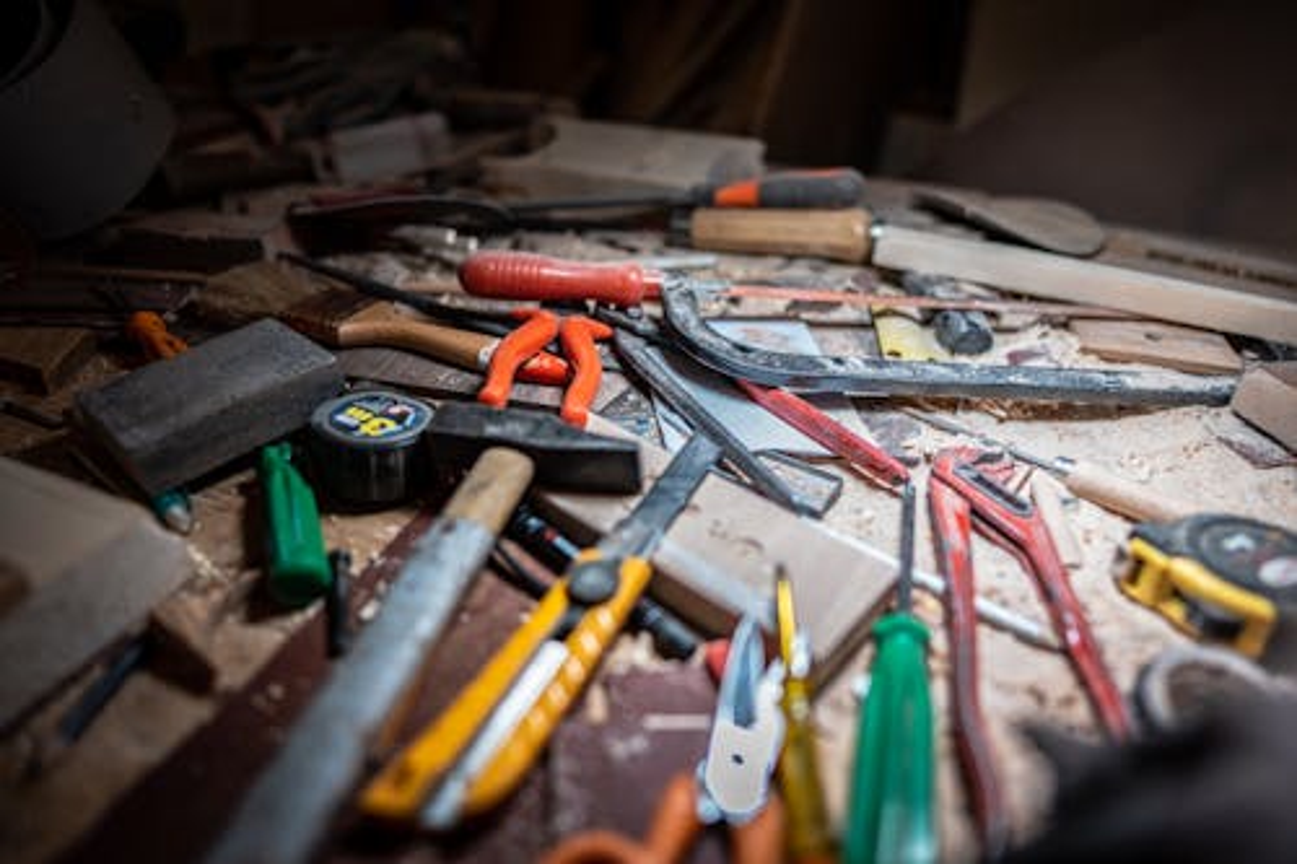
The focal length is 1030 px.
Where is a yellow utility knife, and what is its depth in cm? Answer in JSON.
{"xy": [533, 670], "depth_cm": 39.7}
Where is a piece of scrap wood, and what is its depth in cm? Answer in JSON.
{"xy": [743, 559], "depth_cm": 43.5}
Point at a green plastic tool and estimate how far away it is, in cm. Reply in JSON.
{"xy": [896, 735], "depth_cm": 37.6}
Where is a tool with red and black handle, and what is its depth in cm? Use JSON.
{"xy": [727, 195], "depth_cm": 73.4}
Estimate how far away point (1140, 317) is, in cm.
64.8
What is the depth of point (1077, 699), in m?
0.409
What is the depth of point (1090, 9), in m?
1.009
